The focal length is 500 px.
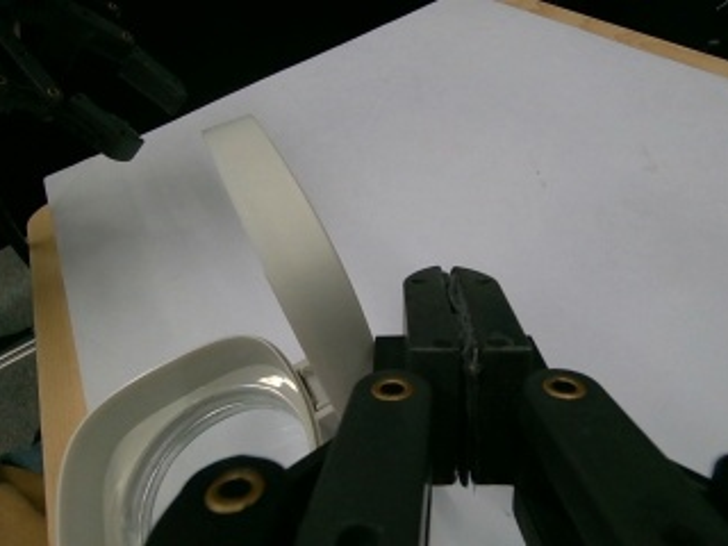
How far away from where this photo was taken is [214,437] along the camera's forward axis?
0.26 meters

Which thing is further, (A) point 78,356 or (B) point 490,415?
(A) point 78,356

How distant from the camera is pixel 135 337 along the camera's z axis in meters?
0.33

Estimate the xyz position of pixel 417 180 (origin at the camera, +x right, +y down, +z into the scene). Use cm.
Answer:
(4.0, -6.8, 36.5)

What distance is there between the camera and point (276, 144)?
441 mm

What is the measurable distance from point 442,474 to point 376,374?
2.0cm

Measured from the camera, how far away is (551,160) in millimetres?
347

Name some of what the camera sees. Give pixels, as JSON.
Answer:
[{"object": "raised lid", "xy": [285, 260]}]

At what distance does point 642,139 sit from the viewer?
34.0cm

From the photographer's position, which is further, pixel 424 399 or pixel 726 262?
pixel 726 262

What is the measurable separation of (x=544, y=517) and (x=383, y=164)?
34.4cm

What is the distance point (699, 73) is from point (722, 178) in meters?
0.13

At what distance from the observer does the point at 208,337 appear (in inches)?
12.29

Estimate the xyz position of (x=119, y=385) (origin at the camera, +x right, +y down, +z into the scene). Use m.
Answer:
(-0.144, 0.067, 0.304)

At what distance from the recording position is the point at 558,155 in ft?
1.15

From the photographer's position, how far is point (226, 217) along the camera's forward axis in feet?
1.27

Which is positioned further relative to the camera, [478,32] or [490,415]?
[478,32]

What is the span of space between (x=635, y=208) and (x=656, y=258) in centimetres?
4.3
